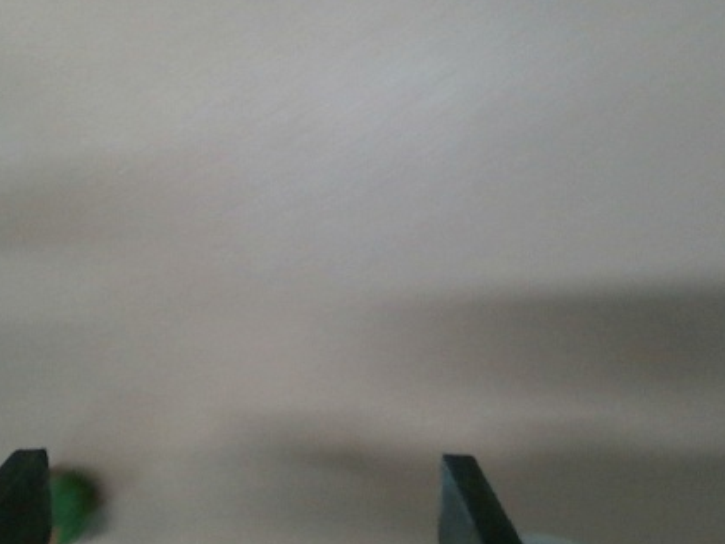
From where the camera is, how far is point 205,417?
251 millimetres

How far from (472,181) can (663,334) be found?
74mm

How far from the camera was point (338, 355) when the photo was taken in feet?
0.78

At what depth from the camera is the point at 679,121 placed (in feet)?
0.68

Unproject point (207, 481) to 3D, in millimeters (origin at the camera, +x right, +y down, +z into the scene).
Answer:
(-59, 79, 253)

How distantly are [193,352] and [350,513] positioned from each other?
0.08 m

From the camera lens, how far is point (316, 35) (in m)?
0.23

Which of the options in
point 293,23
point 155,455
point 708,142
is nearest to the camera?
point 708,142

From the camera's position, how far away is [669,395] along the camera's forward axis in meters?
0.22

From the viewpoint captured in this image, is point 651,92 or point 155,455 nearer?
point 651,92

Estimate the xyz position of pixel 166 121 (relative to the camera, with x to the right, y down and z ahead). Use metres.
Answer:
(-0.074, -0.057, 0.242)

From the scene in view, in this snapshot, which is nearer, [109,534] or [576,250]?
[576,250]

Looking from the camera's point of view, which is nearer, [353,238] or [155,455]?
[353,238]

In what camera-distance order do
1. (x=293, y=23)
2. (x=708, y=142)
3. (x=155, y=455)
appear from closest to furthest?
(x=708, y=142), (x=293, y=23), (x=155, y=455)

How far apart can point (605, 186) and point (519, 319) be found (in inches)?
1.94

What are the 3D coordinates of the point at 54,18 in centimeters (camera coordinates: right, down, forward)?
(-12.3, -10.1, 24.8)

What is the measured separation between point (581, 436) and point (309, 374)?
0.09 m

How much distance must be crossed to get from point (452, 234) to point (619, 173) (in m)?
0.05

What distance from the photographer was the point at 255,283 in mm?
241

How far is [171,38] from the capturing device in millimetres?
239

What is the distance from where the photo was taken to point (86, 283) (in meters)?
0.26

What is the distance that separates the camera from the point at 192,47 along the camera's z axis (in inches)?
9.33

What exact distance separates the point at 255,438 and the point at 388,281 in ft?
0.25
